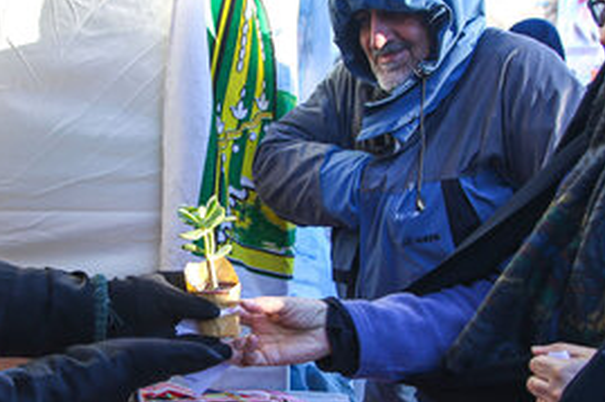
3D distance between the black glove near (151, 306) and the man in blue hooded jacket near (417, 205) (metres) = 0.52
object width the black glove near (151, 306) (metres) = 0.10
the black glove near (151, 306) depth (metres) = 1.57
